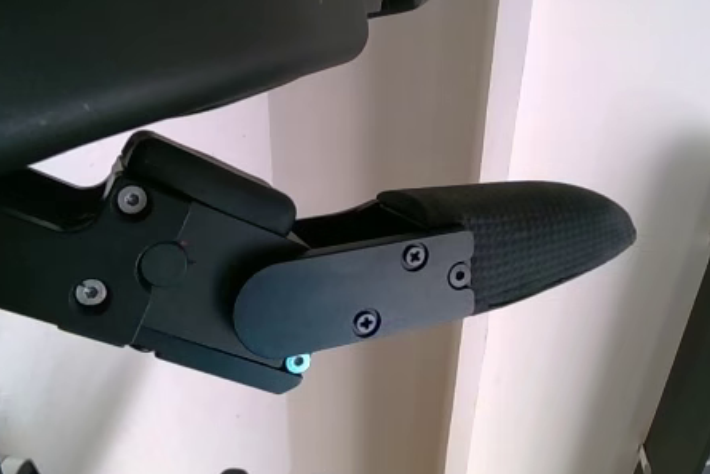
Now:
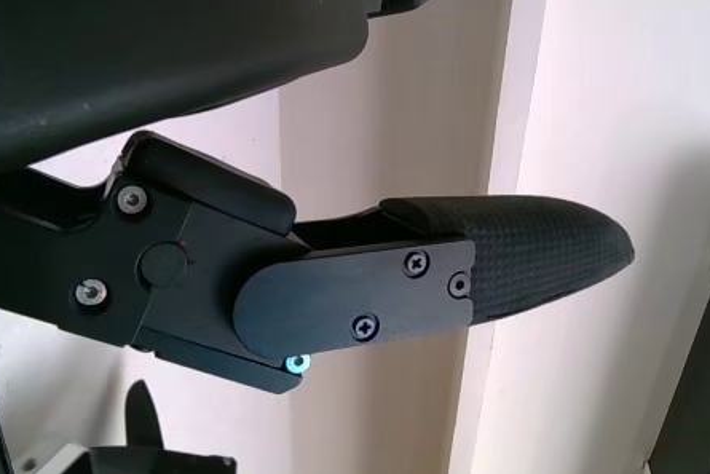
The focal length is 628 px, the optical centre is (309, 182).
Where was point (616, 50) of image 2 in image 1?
[605, 39]
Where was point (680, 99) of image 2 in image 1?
[669, 87]
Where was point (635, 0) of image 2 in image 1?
out of view
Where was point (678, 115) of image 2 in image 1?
[668, 103]
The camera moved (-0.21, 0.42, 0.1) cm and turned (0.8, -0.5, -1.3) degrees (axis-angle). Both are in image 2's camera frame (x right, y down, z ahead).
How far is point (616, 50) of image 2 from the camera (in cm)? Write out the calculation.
Same point in image 1: (605, 39)
Lens distortion: small
With the camera's turn undone = (605, 39) rotated by (-0.8, 0.5, 1.3) degrees = (614, 54)
Shift in y = 54 − 50 = 4 px, too small to triangulate
Depth by eye ≈ 68.5 cm
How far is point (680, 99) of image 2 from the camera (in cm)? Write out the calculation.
Same point in image 1: (669, 87)
Lens distortion: small
With the camera's turn undone = (669, 87) rotated by (-0.8, 0.5, 1.3) degrees = (678, 104)
Shift in y = 104 − 99 = 5 px, too small to triangulate
Depth by eye ≈ 71.2 cm
